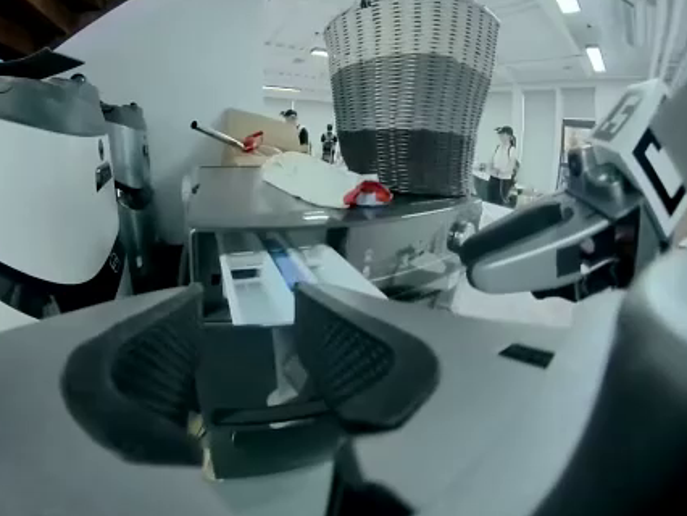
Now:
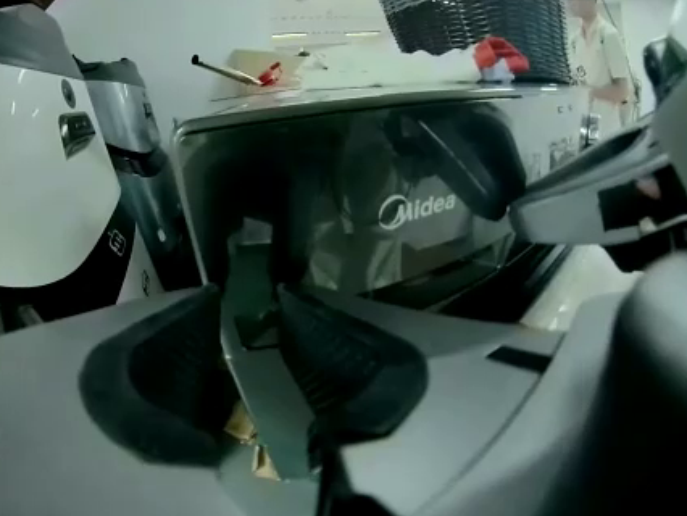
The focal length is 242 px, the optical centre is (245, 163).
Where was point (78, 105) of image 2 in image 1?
[105, 157]
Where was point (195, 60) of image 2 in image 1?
[194, 125]
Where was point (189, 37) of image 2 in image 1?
[191, 90]
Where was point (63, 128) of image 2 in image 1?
[97, 178]
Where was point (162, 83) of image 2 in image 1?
[158, 124]
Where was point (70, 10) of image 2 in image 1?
[94, 45]
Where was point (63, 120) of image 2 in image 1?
[97, 172]
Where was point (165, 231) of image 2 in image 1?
[142, 258]
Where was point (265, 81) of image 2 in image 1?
[247, 147]
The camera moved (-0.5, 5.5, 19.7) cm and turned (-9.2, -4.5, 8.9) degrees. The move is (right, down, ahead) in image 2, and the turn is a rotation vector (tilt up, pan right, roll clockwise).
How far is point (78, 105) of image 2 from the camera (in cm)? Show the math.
In image 1: (105, 157)
Lens distortion: too large to triangulate
Depth by eye ≈ 40.2 cm
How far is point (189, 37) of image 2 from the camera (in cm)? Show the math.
In image 1: (191, 90)
Lens distortion: too large to triangulate
Depth by eye ≈ 132.9 cm
